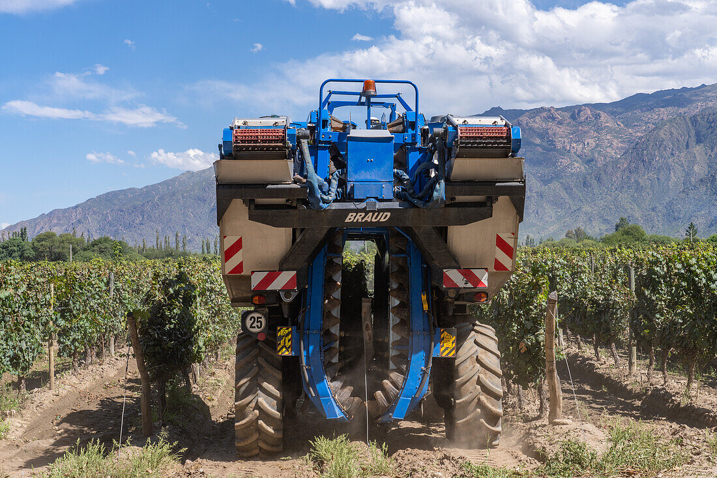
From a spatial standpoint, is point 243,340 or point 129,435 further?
point 129,435

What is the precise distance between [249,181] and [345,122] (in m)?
2.21

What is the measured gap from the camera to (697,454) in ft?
20.6

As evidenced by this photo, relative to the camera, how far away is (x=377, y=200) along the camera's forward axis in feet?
20.1

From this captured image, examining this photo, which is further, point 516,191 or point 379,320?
point 379,320

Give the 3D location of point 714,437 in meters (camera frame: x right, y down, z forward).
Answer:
(4.36, 2.44, 7.10)

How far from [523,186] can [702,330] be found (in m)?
7.43

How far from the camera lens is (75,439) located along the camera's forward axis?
9211 mm

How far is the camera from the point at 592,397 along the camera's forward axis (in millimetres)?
12648

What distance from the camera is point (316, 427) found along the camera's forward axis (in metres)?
8.01

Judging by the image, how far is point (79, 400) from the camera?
39.7 feet

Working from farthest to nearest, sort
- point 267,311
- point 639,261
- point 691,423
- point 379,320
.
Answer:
point 639,261 > point 691,423 > point 379,320 > point 267,311

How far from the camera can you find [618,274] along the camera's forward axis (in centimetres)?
1964

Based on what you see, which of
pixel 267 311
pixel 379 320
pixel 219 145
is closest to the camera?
pixel 219 145

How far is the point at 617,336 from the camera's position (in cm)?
1563

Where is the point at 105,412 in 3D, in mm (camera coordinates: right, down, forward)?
(-4801, 3287, 10977)

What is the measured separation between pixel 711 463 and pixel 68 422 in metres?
9.94

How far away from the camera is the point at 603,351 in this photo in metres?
19.1

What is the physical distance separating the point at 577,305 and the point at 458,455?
39.1 ft

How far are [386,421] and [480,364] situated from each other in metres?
1.29

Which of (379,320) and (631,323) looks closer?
(379,320)

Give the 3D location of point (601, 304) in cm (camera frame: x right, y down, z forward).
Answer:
(674, 181, 1608)

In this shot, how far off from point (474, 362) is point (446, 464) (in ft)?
4.04
